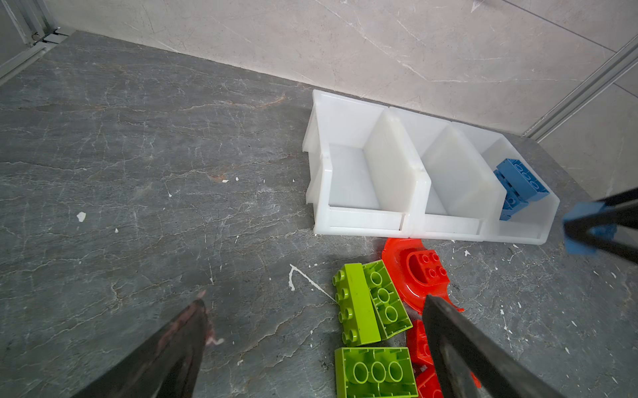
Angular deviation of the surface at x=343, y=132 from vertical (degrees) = 0
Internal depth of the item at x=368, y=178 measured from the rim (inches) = 3.1
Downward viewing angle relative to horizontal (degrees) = 50
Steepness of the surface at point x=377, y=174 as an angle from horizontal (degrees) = 90
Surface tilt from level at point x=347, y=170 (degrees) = 1
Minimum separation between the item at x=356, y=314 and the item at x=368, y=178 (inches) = 1.6
